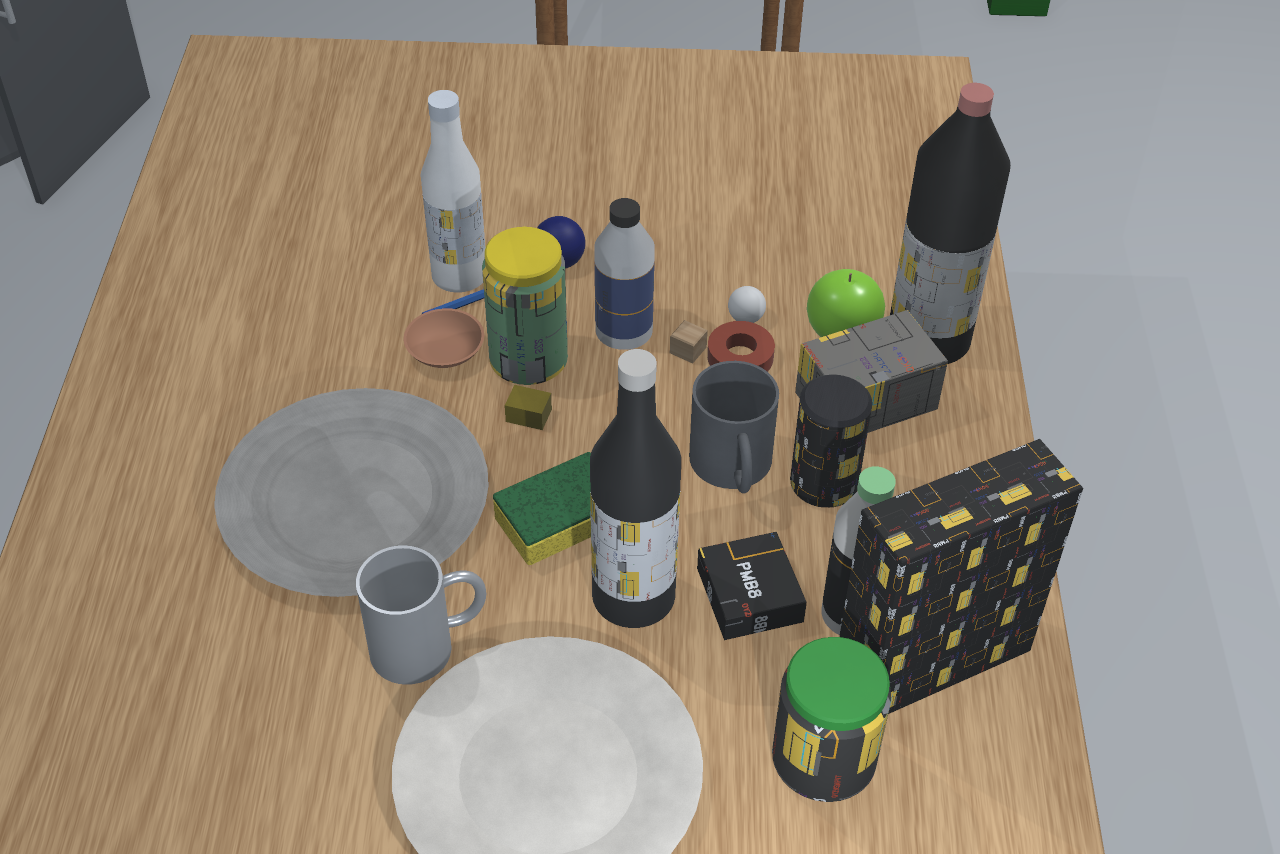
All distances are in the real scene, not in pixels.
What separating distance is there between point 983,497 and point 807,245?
59.9 cm

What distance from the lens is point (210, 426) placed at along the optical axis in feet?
5.392

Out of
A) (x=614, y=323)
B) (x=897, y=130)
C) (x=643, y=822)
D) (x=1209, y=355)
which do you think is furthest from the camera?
(x=1209, y=355)

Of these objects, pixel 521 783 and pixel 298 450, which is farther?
pixel 298 450

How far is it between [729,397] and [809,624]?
0.818 ft

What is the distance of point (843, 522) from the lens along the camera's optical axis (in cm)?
139.3

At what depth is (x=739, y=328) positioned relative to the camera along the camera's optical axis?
1718mm

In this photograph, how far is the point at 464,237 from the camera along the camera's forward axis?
5.652ft

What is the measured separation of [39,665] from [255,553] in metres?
0.208

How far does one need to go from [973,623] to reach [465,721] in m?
0.436

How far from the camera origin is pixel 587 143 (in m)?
1.950

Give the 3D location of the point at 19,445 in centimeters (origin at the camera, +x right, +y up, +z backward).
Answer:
(-90.9, -2.7, -243.2)

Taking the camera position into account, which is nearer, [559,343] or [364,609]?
[364,609]

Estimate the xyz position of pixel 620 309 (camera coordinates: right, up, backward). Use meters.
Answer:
(-0.020, 0.119, -1.679)

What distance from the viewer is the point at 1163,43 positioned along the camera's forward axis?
3.143 metres

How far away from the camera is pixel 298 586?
1491 millimetres

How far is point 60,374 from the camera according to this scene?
252.9 cm
